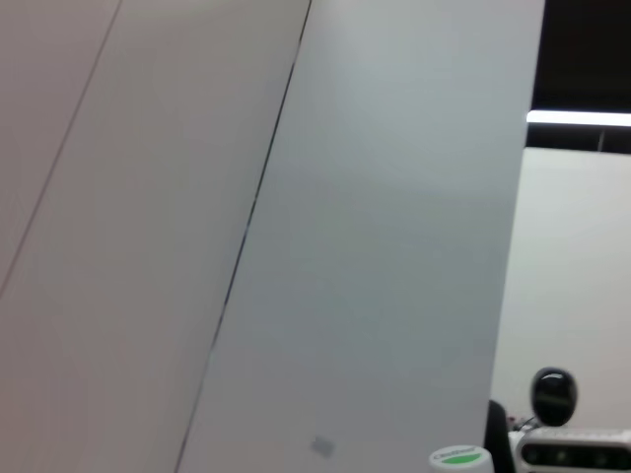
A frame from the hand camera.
In this picture, how far from the camera is the surface at (143, 276)?
Options: 17.3 cm | 44.9 cm | 72.4 cm | 27.9 cm
72.4 cm
What is the direct line distance between the surface at (356, 82) and the surface at (146, 174)?
Options: 95.9 cm | 21.1 cm | 45.0 cm | 9.9 cm
45.0 cm
Tell me the distance from the camera to the surface at (146, 174).
Options: 102.9 cm | 70.8 cm
70.8 cm
Depth to the surface at (366, 31), please.
Options: 71.4 cm | 104.6 cm
104.6 cm
Determine whether the surface at (492, 432) is positioned at a distance of less than 300 cm from the camera.
Options: Yes | No
Yes
